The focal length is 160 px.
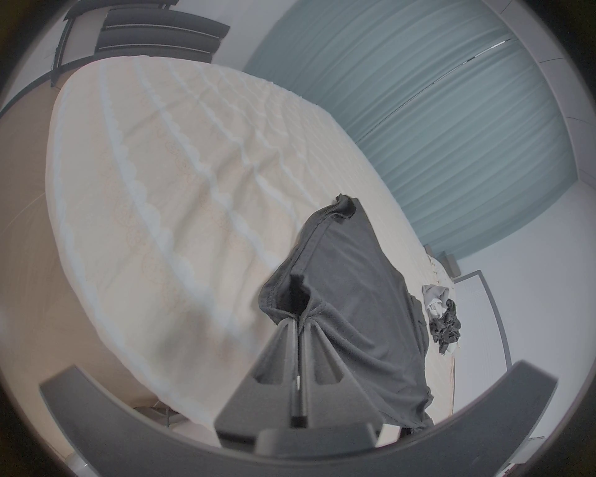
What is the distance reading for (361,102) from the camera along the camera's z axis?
1120 mm

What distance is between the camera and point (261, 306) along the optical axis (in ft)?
0.449

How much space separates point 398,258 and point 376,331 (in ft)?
1.166

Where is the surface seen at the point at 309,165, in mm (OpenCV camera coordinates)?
(27, -167, 343)

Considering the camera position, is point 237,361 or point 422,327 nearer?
point 237,361

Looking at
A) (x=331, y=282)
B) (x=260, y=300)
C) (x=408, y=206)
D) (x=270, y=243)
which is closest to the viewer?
(x=260, y=300)

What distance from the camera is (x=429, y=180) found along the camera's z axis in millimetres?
1201

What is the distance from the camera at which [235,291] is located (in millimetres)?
135

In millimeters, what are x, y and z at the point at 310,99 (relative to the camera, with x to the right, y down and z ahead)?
(139, -1384, 1287)

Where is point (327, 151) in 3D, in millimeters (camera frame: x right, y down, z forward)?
(101, -292, 490)

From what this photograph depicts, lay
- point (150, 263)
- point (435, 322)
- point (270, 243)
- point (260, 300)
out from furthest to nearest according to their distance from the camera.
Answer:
point (435, 322)
point (270, 243)
point (260, 300)
point (150, 263)

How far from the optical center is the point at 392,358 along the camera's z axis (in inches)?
9.25

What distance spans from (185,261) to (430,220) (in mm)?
1948

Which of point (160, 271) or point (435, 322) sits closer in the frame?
point (160, 271)

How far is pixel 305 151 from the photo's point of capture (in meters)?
0.369

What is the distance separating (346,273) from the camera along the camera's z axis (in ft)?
0.806

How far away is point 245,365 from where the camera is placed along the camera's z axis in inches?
4.29

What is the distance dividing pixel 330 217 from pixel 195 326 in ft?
0.844

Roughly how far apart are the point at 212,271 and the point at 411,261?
0.808 metres

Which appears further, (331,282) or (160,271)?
(331,282)

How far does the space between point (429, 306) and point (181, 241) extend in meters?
0.848

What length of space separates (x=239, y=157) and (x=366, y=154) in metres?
1.534

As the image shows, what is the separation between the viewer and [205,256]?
0.423ft
